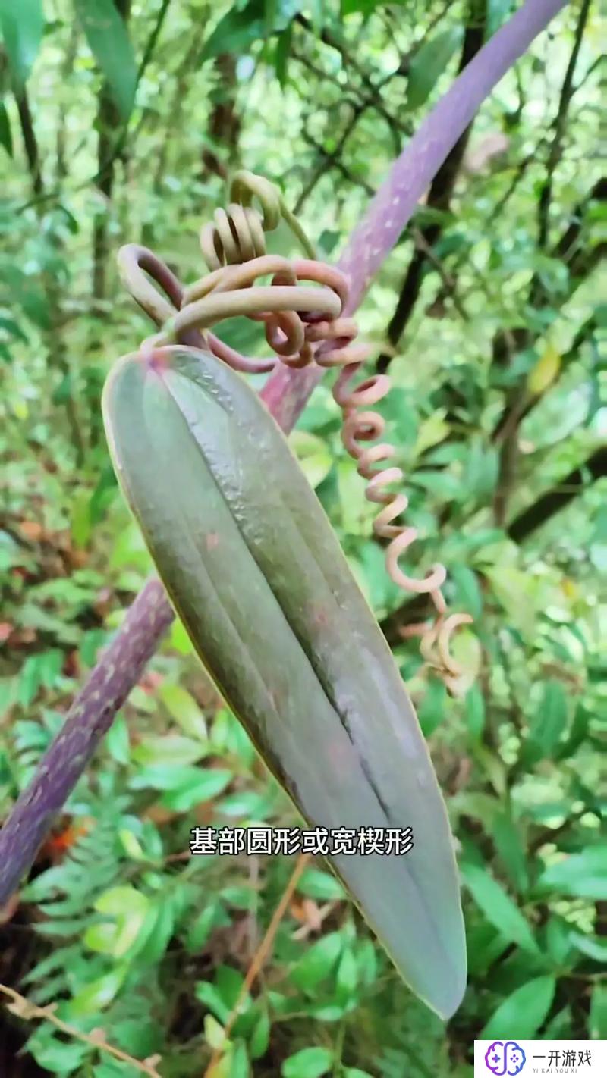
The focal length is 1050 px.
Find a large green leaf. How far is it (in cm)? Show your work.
Position in the image: (287, 638)
Opposite edges: (141, 358), (460, 999)
Size in pixels = √((460 − 141)² + (999 − 358)²) = 716 px
True size ≈ 11.5 cm
Depth = focal length × true size ÷ size in pixels = 1050 × 11.5 ÷ 716 = 16.9 cm
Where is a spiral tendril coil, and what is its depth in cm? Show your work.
Position in the image: (296, 344)
Opposite edges: (209, 224), (463, 684)
Size in pixels = √((463 − 209)² + (684 − 224)²) = 525 px
True size ≈ 8.9 cm
Depth = focal length × true size ÷ size in pixels = 1050 × 8.9 ÷ 525 = 17.8 cm
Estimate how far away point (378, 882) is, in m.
0.179
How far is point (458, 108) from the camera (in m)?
0.230
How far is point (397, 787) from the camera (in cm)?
18.3
